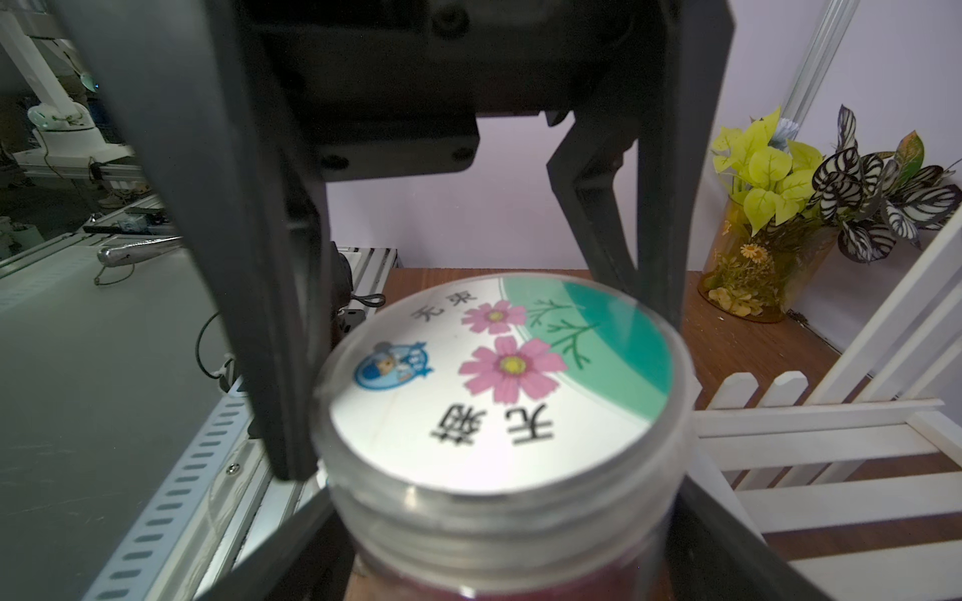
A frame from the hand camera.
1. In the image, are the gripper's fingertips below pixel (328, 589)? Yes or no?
No.
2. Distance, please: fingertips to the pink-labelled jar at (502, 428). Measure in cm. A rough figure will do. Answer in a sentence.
Right now, the pink-labelled jar at (502, 428) is 5 centimetres from the gripper tips.
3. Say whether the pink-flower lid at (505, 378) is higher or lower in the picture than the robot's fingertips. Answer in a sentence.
In the picture, the pink-flower lid at (505, 378) appears higher than the robot's fingertips.
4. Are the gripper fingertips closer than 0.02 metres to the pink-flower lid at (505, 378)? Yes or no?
No.
